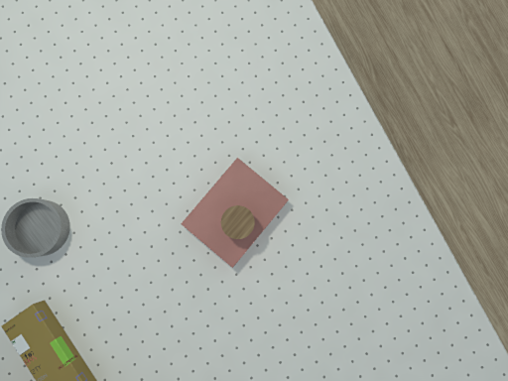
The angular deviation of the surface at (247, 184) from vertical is 90 degrees.
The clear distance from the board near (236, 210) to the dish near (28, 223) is 117 mm.
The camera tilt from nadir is 6 degrees.
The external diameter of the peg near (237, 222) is 32 mm.
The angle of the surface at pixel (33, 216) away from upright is 90 degrees.
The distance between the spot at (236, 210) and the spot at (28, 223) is 219 mm.
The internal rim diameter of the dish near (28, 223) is 51 mm.
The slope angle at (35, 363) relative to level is 0 degrees.
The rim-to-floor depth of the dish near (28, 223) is 16 mm.
